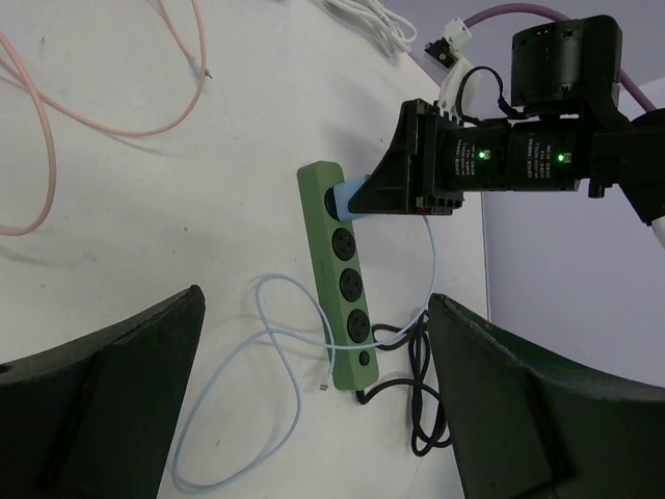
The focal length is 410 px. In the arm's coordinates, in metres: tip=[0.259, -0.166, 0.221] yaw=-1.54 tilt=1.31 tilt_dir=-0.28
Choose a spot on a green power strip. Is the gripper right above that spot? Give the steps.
Green power strip: pixel (336, 264)
Going straight down, the gripper lands at: (101, 331)
Offset right in the image ≈ 0.206 m
Offset up in the image ≈ 0.085 m
Image right, in the arm's axes = (cos(yaw), sin(yaw)) = (cos(-1.54), sin(-1.54)) = (0.031, -1.000)
Image up, in the arm's axes = (-sin(yaw), cos(yaw)) = (1.000, 0.031)
Move = offset right × image right + offset up × image up = 0.206 × (0.031, -1.000) + 0.085 × (1.000, 0.031) = (0.091, -0.203) m
Goal = tip + move = (0.259, -0.166) + (0.091, -0.203) = (0.350, -0.369) m
Distance to move = √(0.091² + (-0.203)²) = 0.222 m
Lined up (within 0.02 m)? 0.222 ≥ 0.02, so no
